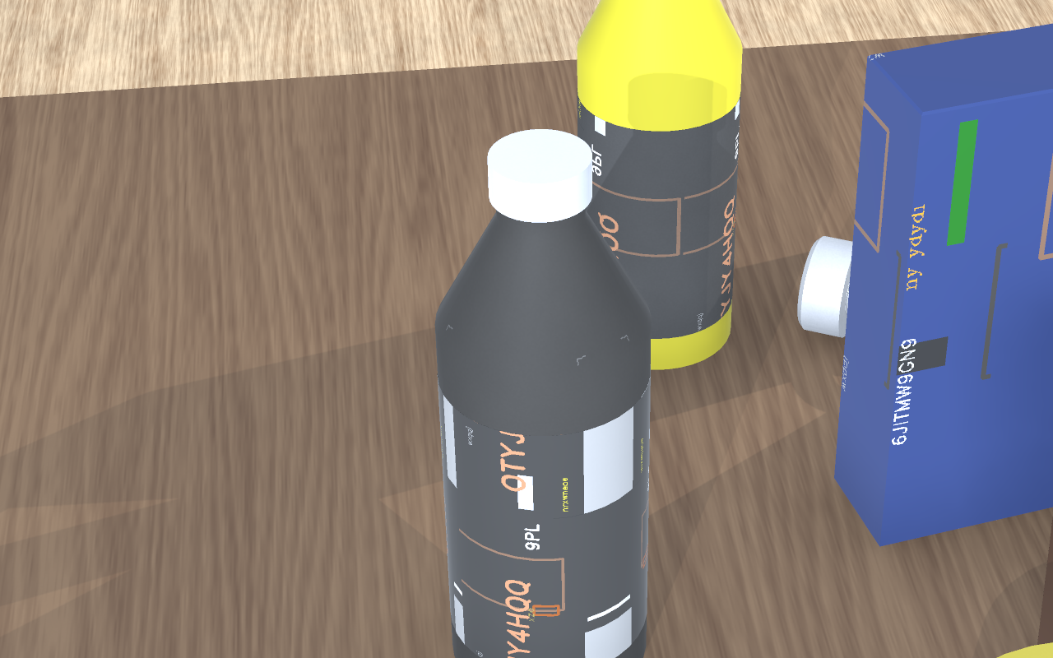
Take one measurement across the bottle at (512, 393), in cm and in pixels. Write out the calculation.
Actual size ≈ 6.4 cm
Endpoints: (438, 393), (650, 393)
Apparent size = 650 - 438 = 212 px
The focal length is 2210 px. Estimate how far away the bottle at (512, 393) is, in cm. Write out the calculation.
Depth = focal length * actual size / apparent size = 2210 * 6.4 / 212 = 66.7 cm
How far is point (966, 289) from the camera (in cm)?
71.6
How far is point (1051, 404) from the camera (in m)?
0.76
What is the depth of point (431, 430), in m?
0.83
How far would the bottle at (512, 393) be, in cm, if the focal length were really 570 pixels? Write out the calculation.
Depth = focal length * actual size / apparent size = 570 * 6.4 / 212 = 17.2 cm
